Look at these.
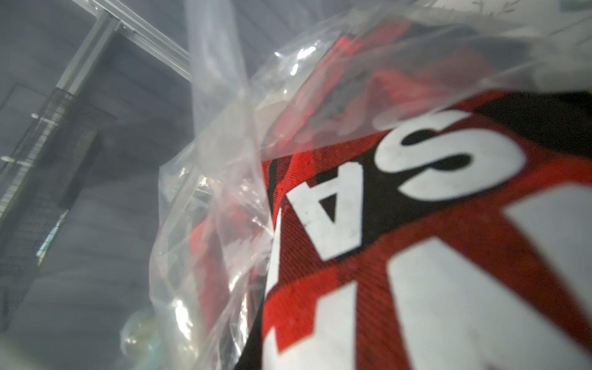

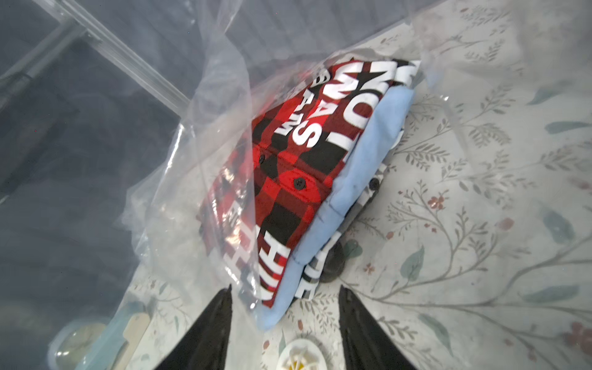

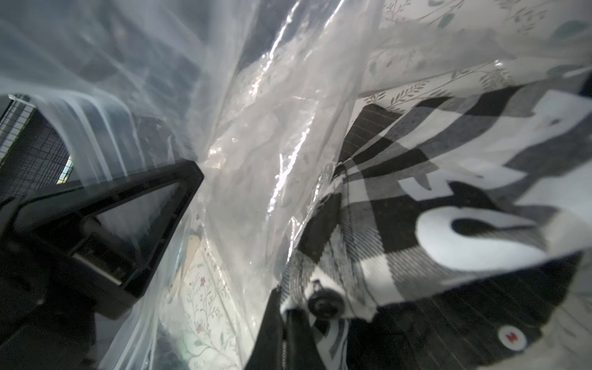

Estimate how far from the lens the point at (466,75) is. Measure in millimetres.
240

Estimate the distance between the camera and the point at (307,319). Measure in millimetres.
75

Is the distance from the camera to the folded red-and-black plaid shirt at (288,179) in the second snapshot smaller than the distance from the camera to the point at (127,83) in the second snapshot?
yes

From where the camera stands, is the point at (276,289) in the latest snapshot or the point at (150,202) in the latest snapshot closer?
point at (276,289) in the latest snapshot

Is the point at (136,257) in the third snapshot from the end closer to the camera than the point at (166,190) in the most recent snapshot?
no

